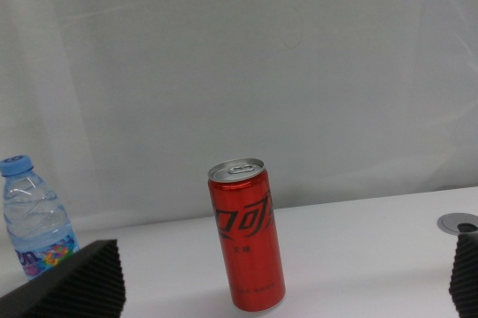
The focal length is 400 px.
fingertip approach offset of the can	21.4cm
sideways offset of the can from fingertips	2.9cm to the left
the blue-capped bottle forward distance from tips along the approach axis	29.6cm
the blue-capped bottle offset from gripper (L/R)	27.6cm to the left
